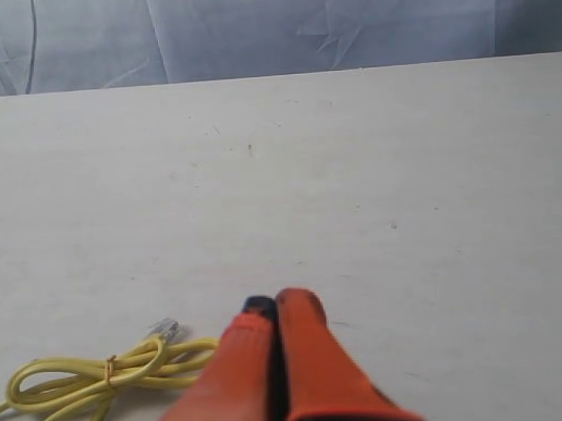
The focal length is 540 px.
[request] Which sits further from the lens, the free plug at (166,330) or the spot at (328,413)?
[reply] the free plug at (166,330)
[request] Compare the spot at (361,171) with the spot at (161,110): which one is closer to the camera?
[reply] the spot at (361,171)
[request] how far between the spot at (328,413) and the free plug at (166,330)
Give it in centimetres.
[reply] 28.3 centimeters
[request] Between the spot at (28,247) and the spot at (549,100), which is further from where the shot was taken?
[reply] the spot at (549,100)
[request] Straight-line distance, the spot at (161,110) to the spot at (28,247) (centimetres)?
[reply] 25.1 centimeters
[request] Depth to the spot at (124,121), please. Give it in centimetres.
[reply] 61.0 centimeters
